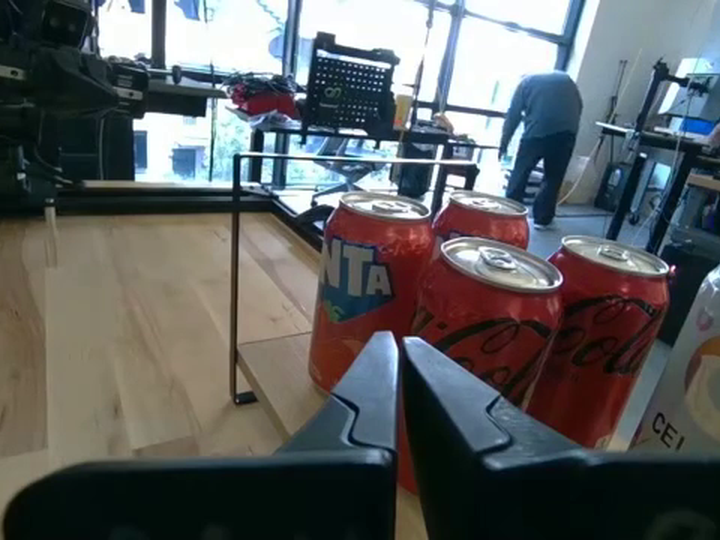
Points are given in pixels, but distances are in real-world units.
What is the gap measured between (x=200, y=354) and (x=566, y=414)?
288 mm

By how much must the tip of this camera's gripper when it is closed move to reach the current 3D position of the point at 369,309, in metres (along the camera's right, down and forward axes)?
(-0.006, 0.003, 0.164)

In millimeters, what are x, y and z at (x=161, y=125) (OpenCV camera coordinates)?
(-1444, -1052, 3533)

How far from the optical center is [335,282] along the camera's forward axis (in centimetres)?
27.7

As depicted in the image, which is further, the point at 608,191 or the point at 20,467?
the point at 608,191

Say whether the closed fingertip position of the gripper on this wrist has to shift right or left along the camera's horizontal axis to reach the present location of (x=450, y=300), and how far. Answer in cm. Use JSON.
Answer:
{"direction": "right", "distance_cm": 2.7}

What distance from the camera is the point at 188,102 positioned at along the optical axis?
1117mm

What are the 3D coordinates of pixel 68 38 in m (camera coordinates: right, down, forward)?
(-0.305, -0.242, 0.506)

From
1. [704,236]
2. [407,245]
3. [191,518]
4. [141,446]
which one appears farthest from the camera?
[704,236]

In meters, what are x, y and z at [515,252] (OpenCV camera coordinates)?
(0.074, -0.008, 0.231)

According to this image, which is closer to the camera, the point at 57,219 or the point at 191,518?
the point at 191,518

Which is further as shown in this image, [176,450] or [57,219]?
[57,219]

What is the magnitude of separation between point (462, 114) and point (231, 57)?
2.437 metres

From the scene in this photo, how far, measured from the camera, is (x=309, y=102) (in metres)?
2.503

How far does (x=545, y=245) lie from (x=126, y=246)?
3.815m

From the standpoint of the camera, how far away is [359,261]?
26.5 cm

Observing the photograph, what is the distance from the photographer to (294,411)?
298mm

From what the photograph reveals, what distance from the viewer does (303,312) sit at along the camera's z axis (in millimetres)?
509

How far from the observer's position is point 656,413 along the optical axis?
0.167 metres

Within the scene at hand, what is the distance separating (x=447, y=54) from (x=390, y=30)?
92.8 centimetres

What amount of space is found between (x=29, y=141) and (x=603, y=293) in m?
0.682

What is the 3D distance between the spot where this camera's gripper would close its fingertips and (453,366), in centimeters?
2.5

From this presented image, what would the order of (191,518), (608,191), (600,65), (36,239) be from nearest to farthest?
1. (191,518)
2. (36,239)
3. (600,65)
4. (608,191)

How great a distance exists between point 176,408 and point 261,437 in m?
0.067

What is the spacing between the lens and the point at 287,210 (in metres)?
0.776

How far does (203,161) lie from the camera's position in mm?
3726

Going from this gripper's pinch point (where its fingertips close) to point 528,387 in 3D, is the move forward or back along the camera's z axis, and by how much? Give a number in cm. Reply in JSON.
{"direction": "forward", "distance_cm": 10.4}
